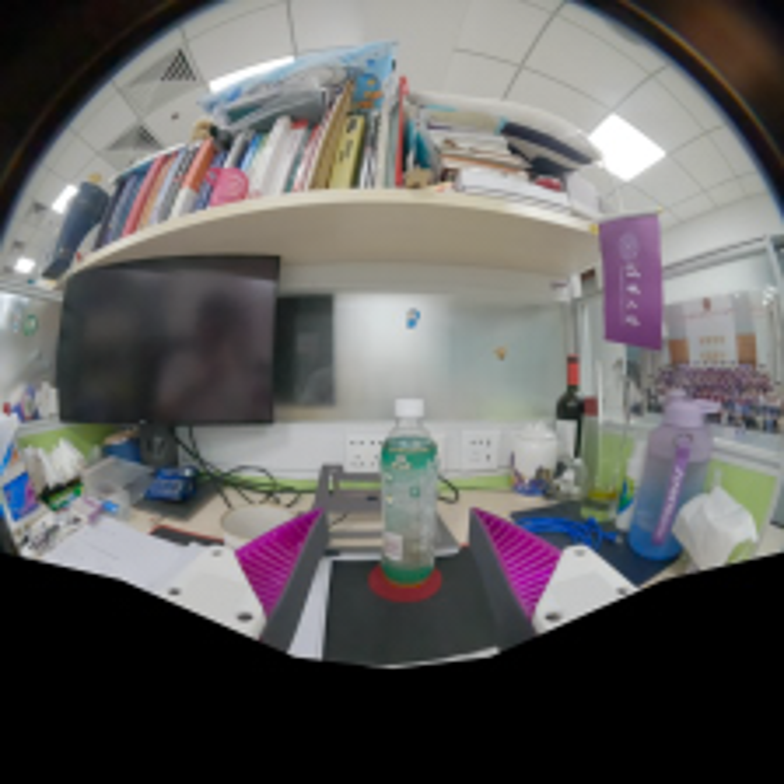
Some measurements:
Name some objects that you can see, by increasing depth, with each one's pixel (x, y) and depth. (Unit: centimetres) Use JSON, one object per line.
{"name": "green plastic bottle", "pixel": [407, 453], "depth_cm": 28.3}
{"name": "purple pennant flag", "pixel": [631, 246], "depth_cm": 29.9}
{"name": "red round coaster", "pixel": [376, 579], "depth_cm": 31.0}
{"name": "book", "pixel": [260, 169], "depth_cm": 35.2}
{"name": "blue cable", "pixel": [589, 533], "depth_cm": 35.4}
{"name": "book", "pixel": [190, 187], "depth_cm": 37.7}
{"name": "book", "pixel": [344, 169], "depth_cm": 39.1}
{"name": "dark wine bottle", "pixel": [568, 407], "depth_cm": 55.2}

